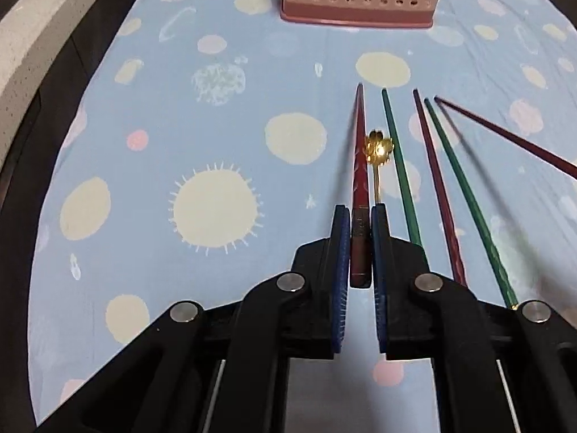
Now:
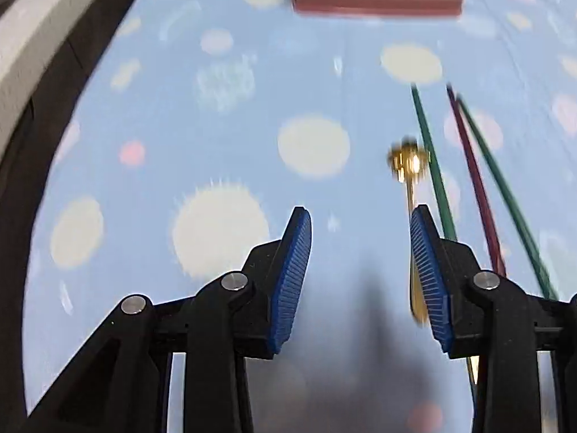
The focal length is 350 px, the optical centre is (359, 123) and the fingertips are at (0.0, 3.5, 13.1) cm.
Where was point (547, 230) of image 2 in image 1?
[498, 216]
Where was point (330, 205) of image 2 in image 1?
[309, 188]
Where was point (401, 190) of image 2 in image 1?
[368, 175]
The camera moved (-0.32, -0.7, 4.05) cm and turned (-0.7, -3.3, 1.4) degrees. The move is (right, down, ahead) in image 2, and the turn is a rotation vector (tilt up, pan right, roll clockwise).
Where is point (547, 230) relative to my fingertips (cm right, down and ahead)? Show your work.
Match in image 1: (498, 216)
Lens distortion: too large to triangulate
Depth ≈ 20.9 cm
Right of the camera ≈ 13.0 cm
Down from the camera ≈ 7.4 cm
Offset = (right, down, depth) - fingertips = (13.0, 7.4, 20.9) - (0.0, 3.5, 13.1) = (13.0, 3.9, 7.8) cm
Between the fingers? no
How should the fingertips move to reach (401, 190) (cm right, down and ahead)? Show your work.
Match in image 1: (368, 175)
Lens distortion: small
Without the rotation = (368, 175) rotated by (0.7, 3.3, -1.4) degrees = (389, 170)
Parallax in y = 170 - 190 = -20 px
Pixels from centre = 170 - 123 = 47 px
Depth = (focal length · move down - pixels from centre · move ahead) / parallax = (350 · (-0.7) - 47 · 4.05) / (-20) = (-245 - 190.35) / (-20) = -435.35 / (-20) = 21.8 cm
Right of the camera = (x - centre x) · depth / focal length = (401 - 359) · 21.8 / 350 = 2.6 cm
Down from the camera = (y - centre y) · depth / focal length = (190 - 123) · 21.8 / 350 = 4.2 cm
Offset = (right, down, depth) - fingertips = (2.6, 4.2, 21.8) - (0.0, 3.5, 13.1) = (2.6, 0.7, 8.7) cm
Between the fingers? no
